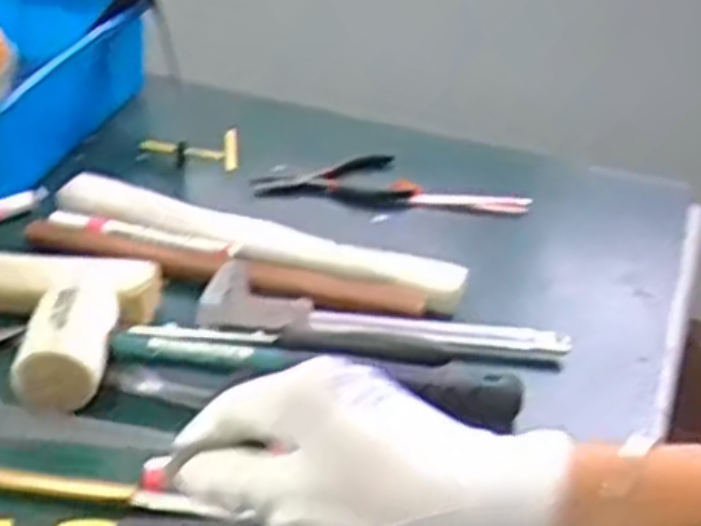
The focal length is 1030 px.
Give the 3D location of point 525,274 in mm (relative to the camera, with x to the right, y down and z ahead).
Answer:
(129, 9, 775)

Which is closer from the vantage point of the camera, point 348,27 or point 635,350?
point 635,350

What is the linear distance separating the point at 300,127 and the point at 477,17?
15.11 inches

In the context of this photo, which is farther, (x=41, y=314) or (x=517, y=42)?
(x=517, y=42)

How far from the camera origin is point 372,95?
4.990 ft

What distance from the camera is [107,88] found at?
36.39 inches

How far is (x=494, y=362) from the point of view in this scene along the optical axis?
2.108 feet

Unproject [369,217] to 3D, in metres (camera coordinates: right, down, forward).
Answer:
(0.014, -0.035, 0.801)

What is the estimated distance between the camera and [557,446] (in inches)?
15.01

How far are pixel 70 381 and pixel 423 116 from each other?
0.981 meters

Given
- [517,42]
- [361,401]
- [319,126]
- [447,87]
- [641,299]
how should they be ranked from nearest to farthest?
[361,401], [641,299], [319,126], [517,42], [447,87]

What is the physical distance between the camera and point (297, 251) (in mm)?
712

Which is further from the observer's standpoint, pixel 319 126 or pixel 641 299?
pixel 319 126

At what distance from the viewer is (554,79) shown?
1.261 metres

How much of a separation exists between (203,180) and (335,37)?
713 mm

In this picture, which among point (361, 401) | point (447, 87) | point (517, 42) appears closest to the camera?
point (361, 401)

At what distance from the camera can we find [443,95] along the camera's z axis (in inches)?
55.39

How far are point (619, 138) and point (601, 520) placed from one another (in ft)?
3.180

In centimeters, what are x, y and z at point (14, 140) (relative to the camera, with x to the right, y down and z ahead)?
(-24.8, -9.1, 75.1)

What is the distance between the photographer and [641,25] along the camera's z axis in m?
1.063

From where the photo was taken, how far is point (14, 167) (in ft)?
2.498

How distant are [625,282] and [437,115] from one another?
0.721 m

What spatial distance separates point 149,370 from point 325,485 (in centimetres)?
25.1
